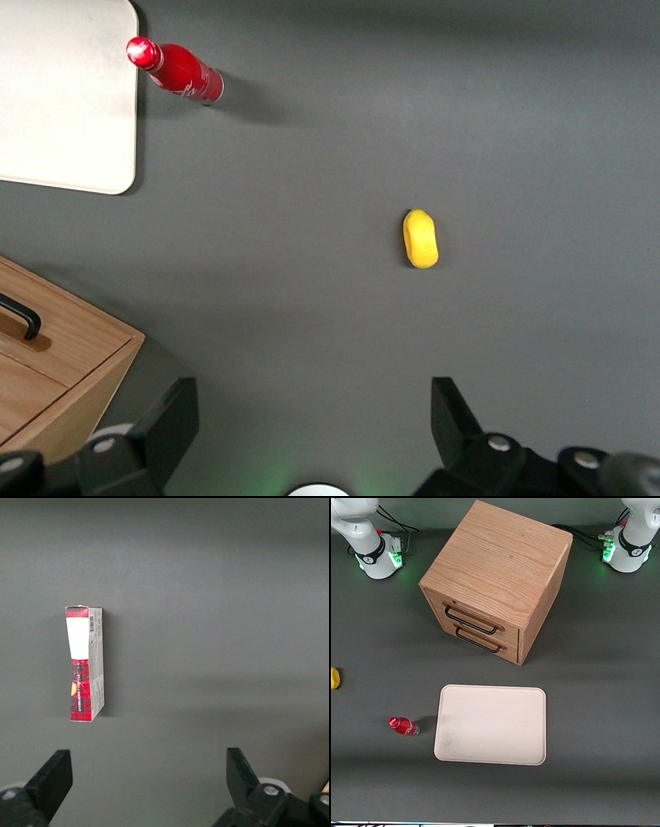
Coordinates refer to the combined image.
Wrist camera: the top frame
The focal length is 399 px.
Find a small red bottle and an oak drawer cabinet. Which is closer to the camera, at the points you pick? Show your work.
Small red bottle: pixel (175, 70), depth ≈ 41.1 cm
Oak drawer cabinet: pixel (52, 383), depth ≈ 45.3 cm
Comparison: 41.1 < 45.3
Closer: small red bottle
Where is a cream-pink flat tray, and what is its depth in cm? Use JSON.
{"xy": [62, 104], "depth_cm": 54.9}
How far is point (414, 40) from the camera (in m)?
0.535
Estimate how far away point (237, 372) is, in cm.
64.1
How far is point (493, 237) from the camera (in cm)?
59.7
